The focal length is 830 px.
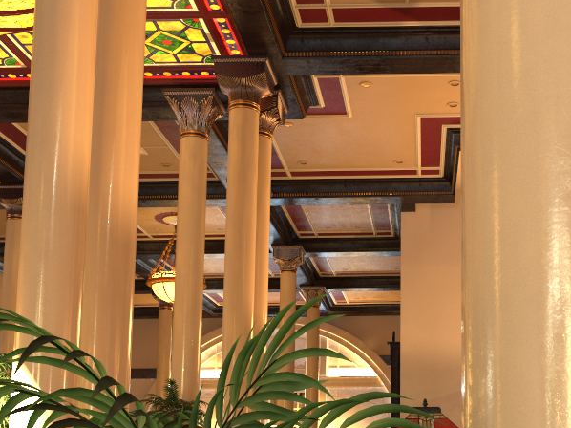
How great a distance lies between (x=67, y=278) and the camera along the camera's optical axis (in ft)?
16.4

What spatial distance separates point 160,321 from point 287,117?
12.0m

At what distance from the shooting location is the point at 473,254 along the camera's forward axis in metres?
1.24

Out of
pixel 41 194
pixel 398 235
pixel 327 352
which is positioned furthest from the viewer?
pixel 398 235

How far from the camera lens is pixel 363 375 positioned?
26034 millimetres

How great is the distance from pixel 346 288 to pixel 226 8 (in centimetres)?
1343

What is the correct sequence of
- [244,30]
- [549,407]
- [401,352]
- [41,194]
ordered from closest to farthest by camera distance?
[549,407], [41,194], [244,30], [401,352]

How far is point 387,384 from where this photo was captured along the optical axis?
84.2 ft

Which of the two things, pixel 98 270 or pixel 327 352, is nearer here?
pixel 327 352

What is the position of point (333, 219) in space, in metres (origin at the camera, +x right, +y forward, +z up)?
(0.99, 17.52, -0.11)

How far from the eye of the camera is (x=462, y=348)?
1253 mm

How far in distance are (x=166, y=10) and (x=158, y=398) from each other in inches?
171

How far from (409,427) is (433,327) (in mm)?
14177

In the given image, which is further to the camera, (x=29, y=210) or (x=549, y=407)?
(x=29, y=210)

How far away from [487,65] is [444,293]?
14351 mm

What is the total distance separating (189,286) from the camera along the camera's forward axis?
35.2 ft

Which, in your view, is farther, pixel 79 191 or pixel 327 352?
pixel 79 191

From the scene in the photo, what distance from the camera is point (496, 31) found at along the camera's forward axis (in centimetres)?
128

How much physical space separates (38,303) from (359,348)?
21856mm

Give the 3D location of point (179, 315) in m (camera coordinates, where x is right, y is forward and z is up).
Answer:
(-1.30, 10.63, -1.27)

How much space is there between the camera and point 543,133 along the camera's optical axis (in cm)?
117

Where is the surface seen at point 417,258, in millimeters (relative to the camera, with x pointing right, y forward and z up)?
(2468, 15566, -803)

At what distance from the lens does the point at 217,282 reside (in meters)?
23.0
